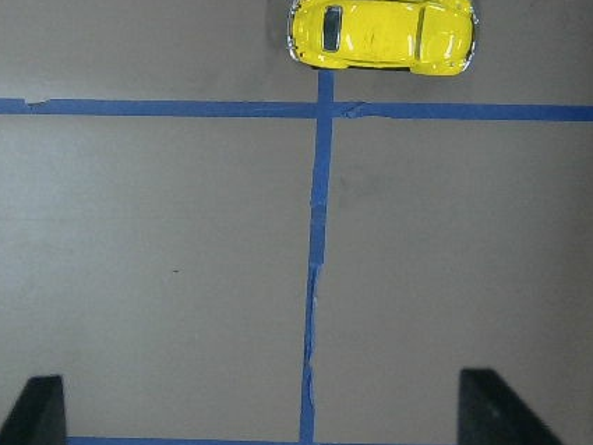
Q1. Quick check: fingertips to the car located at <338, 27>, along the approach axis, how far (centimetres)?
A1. 22.4

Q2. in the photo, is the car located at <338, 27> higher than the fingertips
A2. yes

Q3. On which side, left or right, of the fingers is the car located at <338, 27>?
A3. right

